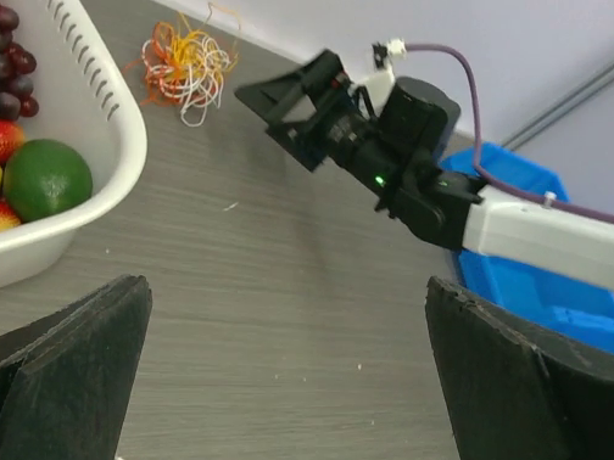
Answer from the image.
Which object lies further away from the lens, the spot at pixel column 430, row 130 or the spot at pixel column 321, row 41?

the spot at pixel column 321, row 41

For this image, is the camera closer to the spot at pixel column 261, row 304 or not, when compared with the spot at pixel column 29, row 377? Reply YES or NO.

NO

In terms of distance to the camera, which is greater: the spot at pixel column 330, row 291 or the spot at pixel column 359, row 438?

the spot at pixel column 330, row 291

